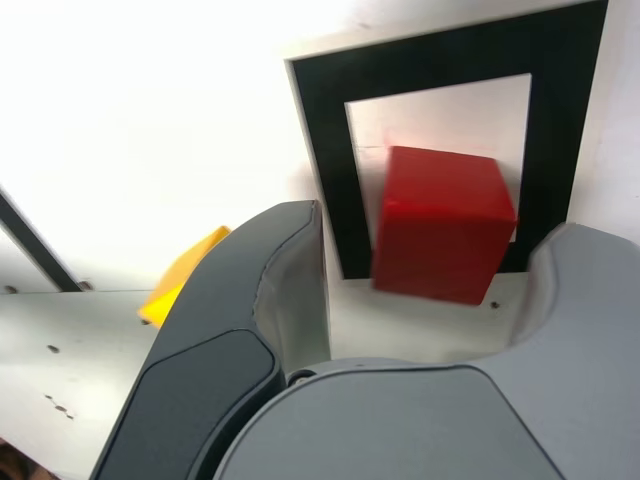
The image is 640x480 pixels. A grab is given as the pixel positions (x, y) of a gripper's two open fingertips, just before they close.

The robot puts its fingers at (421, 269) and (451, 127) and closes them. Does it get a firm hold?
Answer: Yes

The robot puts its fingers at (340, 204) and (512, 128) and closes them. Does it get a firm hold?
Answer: Yes

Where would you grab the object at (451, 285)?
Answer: [[335, 189], [532, 220]]

